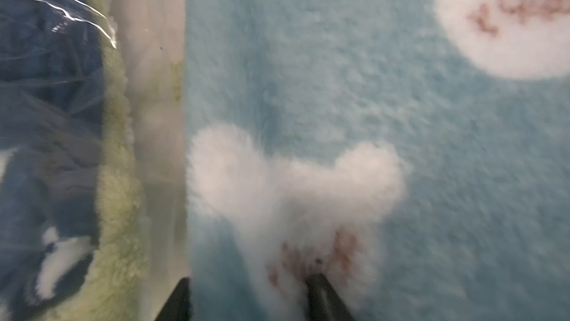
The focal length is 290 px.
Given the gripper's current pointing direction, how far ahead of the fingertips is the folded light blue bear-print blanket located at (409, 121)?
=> About 2.1 centimetres along the axis.
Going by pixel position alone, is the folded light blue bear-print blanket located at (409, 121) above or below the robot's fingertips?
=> In the shot, the folded light blue bear-print blanket located at (409, 121) is above the robot's fingertips.
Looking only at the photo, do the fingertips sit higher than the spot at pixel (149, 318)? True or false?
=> True.
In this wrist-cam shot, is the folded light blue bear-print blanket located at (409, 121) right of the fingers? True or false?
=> True
